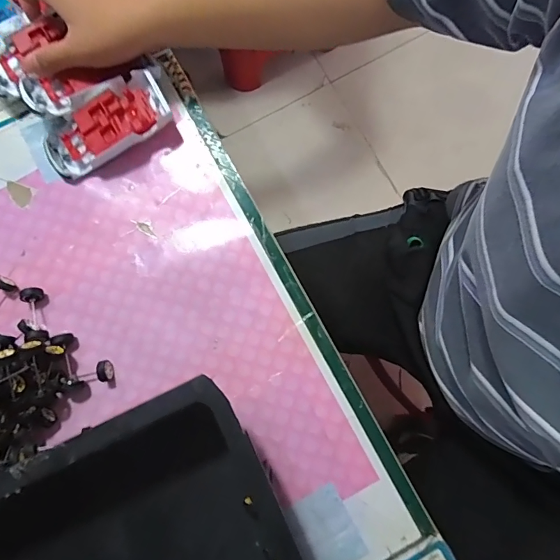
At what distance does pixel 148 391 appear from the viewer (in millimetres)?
384

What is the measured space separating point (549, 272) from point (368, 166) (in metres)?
1.006

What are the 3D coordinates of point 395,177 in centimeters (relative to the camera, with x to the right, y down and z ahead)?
(33.3, -29.3, 115.6)

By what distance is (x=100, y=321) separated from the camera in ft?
1.302

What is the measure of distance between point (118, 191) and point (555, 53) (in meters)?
0.370

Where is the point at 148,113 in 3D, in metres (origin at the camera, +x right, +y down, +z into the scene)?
(-0.131, -0.167, 0.402)

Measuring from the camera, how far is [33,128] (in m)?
0.419

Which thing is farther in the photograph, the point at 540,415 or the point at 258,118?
the point at 258,118

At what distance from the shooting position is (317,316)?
39.9cm

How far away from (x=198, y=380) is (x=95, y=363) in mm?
149

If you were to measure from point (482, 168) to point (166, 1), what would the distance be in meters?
0.937

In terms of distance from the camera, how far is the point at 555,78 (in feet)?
0.732

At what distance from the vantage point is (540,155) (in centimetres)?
22.0

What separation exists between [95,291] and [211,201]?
0.480ft

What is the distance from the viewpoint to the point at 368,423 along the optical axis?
1.250 feet

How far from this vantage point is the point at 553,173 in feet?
0.705

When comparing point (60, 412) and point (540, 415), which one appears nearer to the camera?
point (540, 415)

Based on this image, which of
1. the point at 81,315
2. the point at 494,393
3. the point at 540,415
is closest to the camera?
the point at 540,415

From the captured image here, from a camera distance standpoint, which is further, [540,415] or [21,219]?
[21,219]

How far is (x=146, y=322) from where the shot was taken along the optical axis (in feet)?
1.294

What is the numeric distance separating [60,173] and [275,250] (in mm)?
233

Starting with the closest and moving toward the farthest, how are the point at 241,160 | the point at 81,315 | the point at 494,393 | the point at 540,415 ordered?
the point at 540,415
the point at 494,393
the point at 81,315
the point at 241,160

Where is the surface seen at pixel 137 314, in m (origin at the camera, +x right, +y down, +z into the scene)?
(-0.140, 0.034, 0.395)
